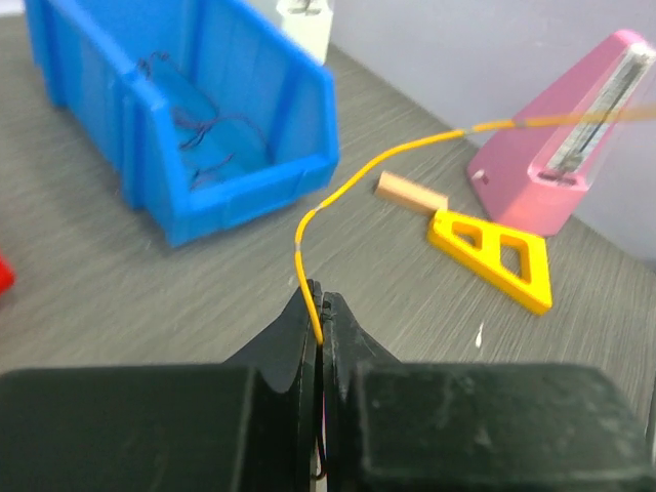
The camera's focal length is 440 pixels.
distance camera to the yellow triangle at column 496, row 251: 43 centimetres.
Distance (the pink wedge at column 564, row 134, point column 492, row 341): 22 centimetres.
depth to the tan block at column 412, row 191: 45 centimetres.
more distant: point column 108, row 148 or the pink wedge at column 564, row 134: The pink wedge at column 564, row 134.
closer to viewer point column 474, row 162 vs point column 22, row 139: Point column 22, row 139.
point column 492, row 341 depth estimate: 37 centimetres.
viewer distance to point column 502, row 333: 38 centimetres.
